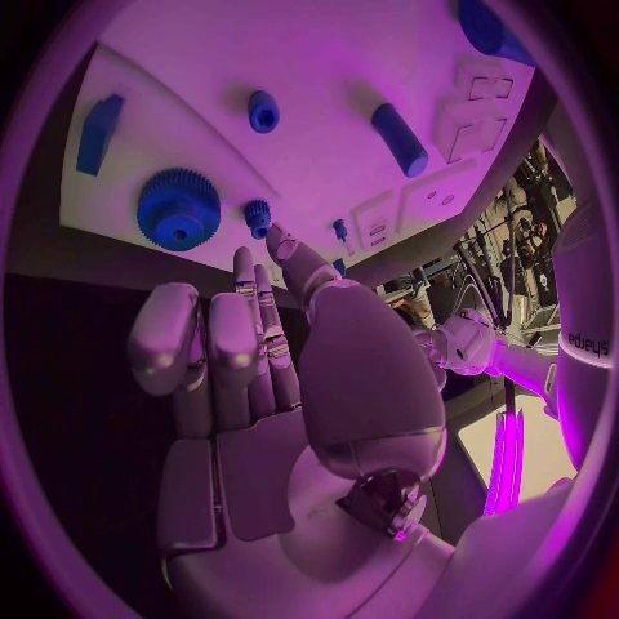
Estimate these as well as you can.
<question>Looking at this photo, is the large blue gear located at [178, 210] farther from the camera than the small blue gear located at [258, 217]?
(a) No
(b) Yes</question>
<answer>a</answer>
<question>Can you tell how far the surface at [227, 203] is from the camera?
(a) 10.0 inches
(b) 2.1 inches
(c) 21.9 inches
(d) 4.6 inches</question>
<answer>d</answer>
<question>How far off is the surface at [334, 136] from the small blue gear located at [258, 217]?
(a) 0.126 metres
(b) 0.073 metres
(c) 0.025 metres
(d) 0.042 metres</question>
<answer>b</answer>
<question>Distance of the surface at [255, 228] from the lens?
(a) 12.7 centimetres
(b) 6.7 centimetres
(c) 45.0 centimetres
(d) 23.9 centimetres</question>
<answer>a</answer>
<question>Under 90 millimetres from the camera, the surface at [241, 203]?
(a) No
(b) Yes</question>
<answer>a</answer>
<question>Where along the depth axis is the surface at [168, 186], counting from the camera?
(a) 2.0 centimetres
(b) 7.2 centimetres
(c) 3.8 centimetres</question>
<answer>b</answer>
